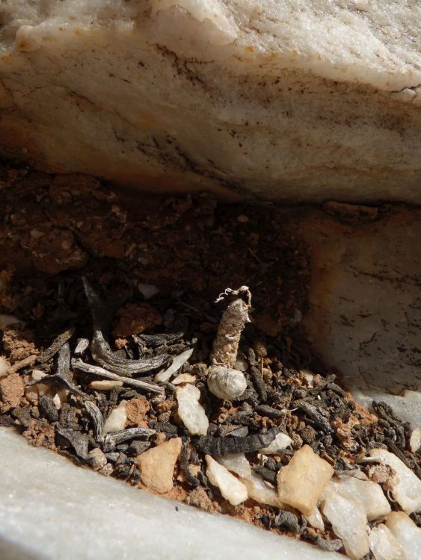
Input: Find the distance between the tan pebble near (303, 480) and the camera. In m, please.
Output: roughly 0.104 m
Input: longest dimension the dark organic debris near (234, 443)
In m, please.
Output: roughly 0.015 m
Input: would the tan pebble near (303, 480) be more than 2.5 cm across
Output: no
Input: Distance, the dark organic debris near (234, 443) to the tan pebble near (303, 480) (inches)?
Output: roughly 0.6 in
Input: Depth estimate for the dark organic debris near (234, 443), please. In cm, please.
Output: roughly 10.5 cm
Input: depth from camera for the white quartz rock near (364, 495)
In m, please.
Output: roughly 0.108 m
